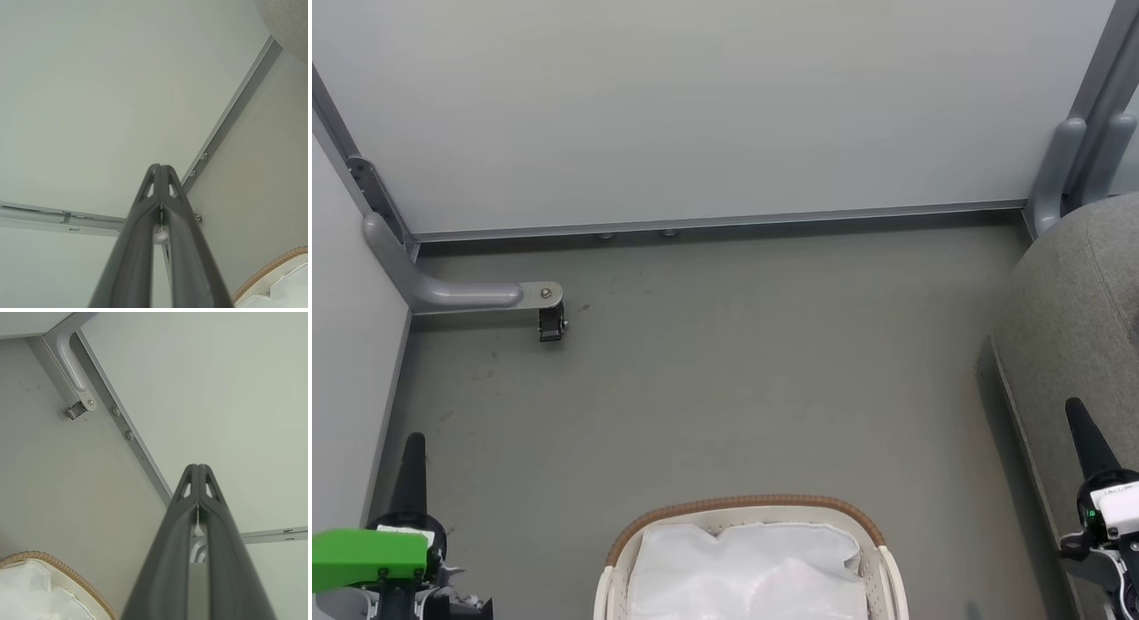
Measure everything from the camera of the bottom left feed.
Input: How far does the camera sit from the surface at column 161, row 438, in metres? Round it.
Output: Approx. 0.73 m
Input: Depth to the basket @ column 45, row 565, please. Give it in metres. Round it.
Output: Approx. 0.37 m
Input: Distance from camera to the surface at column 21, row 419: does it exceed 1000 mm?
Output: No
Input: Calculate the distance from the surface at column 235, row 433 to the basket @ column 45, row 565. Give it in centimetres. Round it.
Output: Approx. 57 cm
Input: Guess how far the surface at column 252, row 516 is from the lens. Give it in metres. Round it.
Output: Approx. 0.80 m
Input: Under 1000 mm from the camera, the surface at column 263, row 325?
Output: Yes
